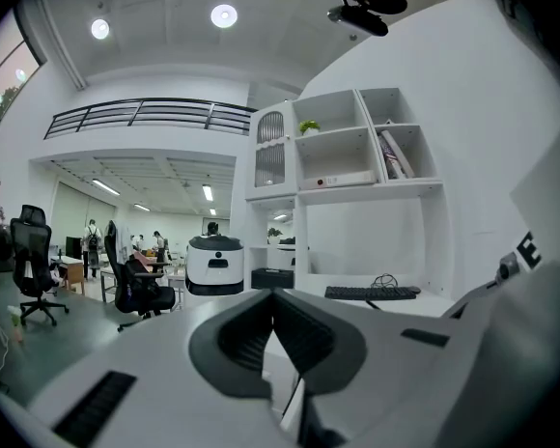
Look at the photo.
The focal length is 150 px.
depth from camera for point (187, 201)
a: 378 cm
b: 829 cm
a
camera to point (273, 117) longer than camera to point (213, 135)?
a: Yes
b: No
b
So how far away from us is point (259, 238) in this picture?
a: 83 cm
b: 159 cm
a
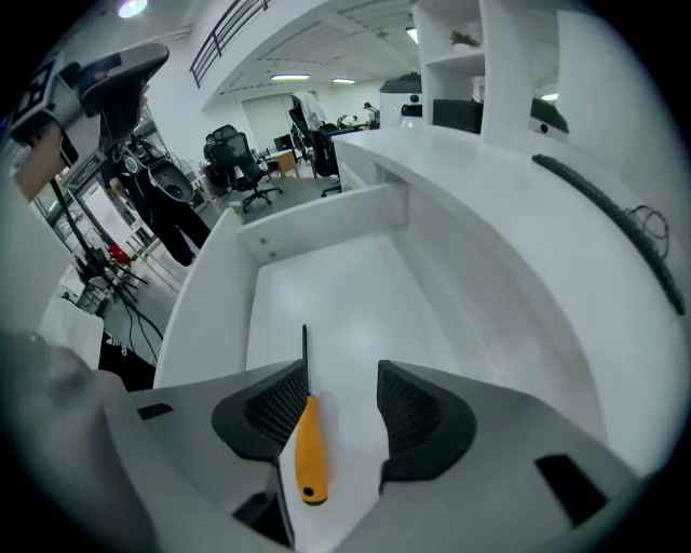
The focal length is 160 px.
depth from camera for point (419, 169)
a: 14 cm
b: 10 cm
a
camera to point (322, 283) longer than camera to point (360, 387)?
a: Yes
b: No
a
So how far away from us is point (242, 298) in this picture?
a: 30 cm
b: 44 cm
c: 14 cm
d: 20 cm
d
